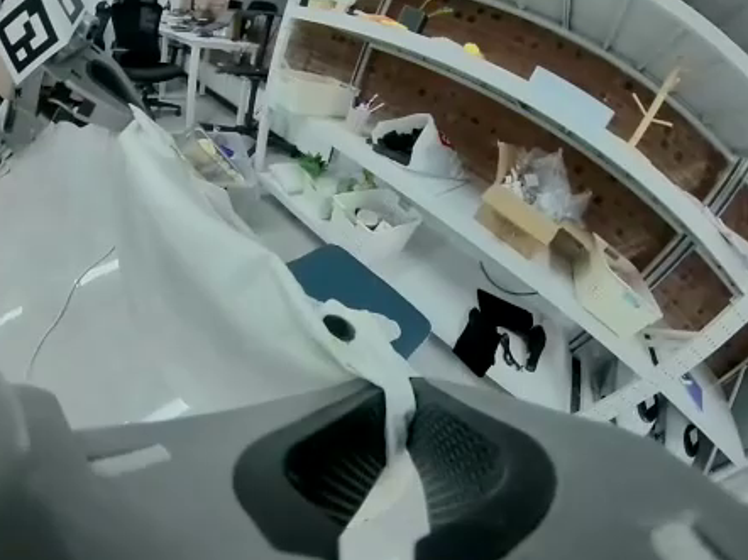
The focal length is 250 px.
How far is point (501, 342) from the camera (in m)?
1.021
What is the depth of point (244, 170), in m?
1.135
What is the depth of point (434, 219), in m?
1.476
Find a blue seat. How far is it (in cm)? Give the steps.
Pixel: (361, 296)
Opposite edges: (305, 256), (421, 343)
Size in the image = sqrt((421 - 305)**2 + (343 - 256)**2) = 145 px
Physical size ~ 37.9 cm
Distance from the camera = focal length * physical size / size in the image = 250 * 37.9 / 145 = 65.3 cm
